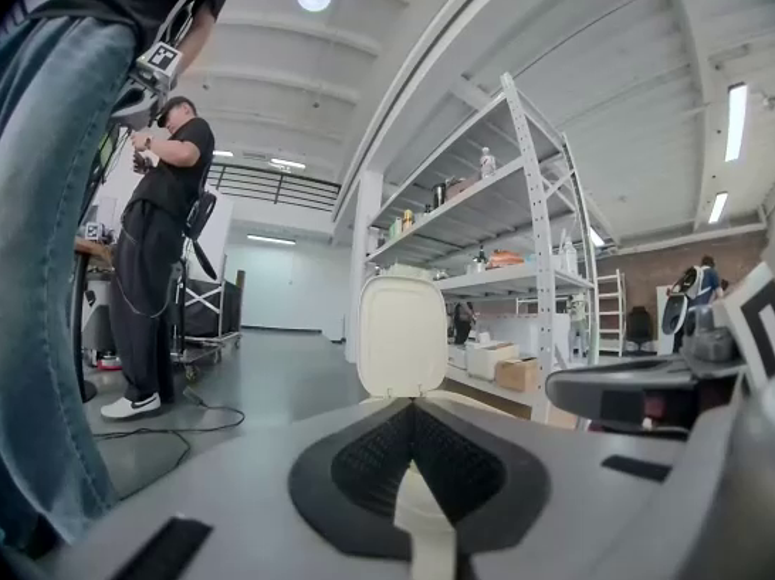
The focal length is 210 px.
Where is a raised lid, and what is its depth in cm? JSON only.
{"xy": [402, 336], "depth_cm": 40.4}
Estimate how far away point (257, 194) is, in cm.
380.0
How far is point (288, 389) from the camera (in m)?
1.345
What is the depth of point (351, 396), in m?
1.379
